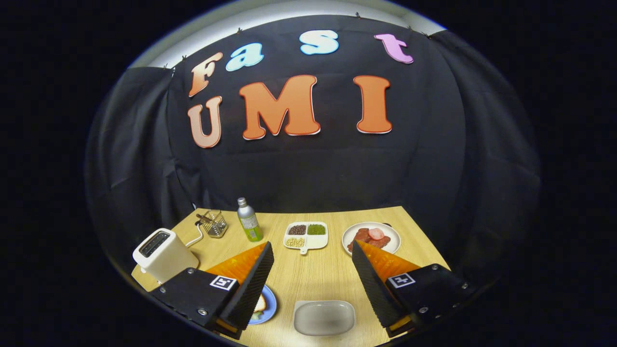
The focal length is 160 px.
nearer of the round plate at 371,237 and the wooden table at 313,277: The wooden table
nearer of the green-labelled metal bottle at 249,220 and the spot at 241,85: The green-labelled metal bottle at 249,220
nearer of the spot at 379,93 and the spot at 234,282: The spot at 234,282
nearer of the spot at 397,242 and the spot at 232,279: The spot at 232,279
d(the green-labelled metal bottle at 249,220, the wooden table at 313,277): 11.2 inches
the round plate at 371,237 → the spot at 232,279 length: 18.4 inches
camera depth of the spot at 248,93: 22.4 inches
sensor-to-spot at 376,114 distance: 21.9 inches
